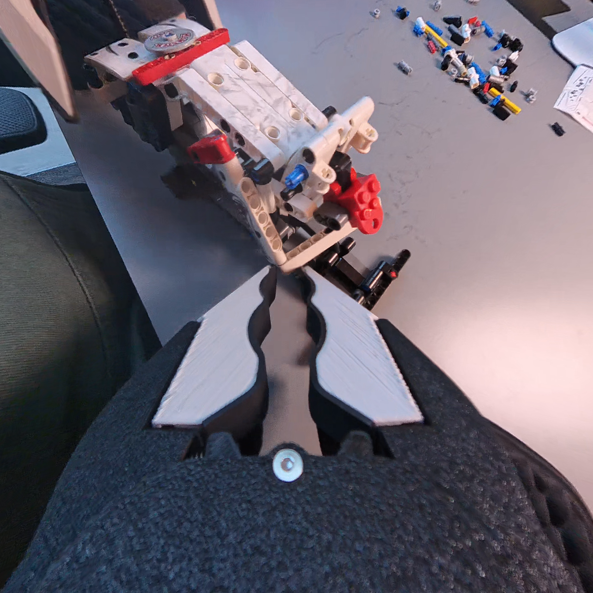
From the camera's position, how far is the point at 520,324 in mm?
203

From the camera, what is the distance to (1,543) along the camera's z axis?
94mm

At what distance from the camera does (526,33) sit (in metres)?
0.353

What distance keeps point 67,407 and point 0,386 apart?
2.8 cm

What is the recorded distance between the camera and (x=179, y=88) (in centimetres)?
10.9

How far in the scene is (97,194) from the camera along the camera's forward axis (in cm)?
17.5

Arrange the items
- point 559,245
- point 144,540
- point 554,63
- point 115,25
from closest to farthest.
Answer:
point 144,540 → point 115,25 → point 559,245 → point 554,63

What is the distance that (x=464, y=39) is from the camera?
312 mm

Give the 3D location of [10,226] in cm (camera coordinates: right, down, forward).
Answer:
(-14.6, -3.6, 13.2)

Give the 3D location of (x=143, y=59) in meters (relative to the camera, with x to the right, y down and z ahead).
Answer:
(-0.071, -0.110, 0.121)

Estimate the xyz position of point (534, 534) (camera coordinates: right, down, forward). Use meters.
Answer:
(0.041, 0.042, 0.047)

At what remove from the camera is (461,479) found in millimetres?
54

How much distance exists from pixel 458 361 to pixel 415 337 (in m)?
0.033

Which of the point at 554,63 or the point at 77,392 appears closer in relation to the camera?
the point at 77,392

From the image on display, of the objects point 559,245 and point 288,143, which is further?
point 559,245

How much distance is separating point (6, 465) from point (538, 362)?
0.301m

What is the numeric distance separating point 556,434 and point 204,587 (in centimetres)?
23.9

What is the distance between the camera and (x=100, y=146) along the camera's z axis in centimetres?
18.8

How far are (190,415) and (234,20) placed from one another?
0.361 metres

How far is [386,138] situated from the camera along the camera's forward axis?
244 mm

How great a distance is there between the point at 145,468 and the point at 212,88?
0.131 metres

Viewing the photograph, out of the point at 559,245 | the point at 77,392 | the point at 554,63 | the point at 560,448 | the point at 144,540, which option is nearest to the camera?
the point at 144,540

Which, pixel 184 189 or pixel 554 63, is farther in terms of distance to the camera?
pixel 554 63
